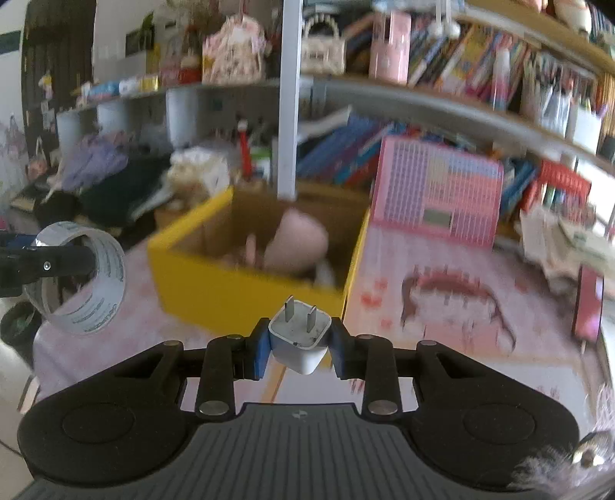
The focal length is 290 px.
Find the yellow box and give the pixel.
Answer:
[246,269]

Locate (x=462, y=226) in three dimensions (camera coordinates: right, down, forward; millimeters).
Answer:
(380, -69, 585)

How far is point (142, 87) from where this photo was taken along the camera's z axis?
71.7 centimetres

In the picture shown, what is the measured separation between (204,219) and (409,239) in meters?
0.427

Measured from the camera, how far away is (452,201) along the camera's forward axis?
584 millimetres

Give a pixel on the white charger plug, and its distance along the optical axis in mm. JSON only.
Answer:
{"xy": [302, 339], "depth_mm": 121}

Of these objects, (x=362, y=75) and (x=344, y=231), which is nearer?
(x=344, y=231)

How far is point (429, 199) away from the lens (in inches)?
23.52

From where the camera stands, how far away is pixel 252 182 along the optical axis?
27.89 inches

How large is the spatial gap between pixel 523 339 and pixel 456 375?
0.436m

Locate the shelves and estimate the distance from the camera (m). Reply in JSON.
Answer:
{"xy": [423, 100], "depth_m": 0.593}

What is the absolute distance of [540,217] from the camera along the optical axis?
1.769ft

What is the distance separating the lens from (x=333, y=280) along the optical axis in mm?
419

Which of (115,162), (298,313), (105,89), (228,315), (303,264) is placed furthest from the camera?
(105,89)

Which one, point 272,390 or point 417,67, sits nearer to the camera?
point 272,390

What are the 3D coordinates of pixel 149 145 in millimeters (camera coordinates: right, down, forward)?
(-376, -280, 620)

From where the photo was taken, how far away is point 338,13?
0.474m

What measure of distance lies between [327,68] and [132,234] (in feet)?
1.812

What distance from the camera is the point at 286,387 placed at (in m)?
0.295

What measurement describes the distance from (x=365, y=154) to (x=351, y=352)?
659 mm
